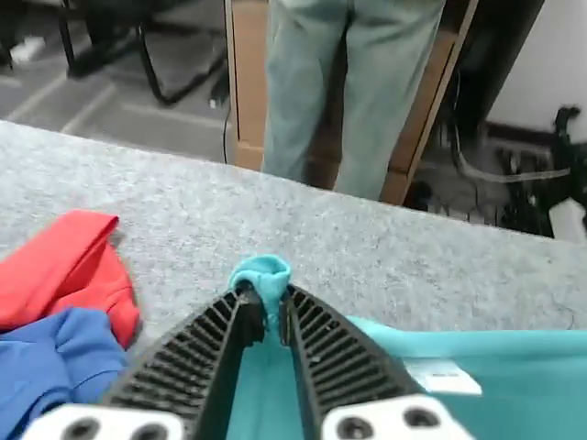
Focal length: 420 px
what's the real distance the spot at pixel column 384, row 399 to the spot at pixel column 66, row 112 1.57 metres
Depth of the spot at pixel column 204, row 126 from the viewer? 1.40 metres
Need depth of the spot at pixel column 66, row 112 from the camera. 1.41 metres
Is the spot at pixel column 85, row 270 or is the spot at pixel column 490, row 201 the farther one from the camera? the spot at pixel column 490, row 201
